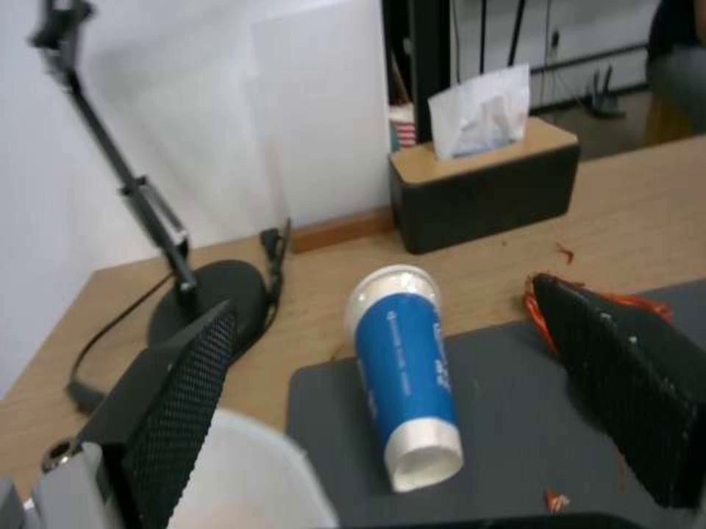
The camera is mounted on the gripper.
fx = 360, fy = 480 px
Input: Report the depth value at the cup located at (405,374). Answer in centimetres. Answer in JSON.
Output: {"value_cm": 26}
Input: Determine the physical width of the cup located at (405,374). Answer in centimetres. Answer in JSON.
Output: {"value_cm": 7}
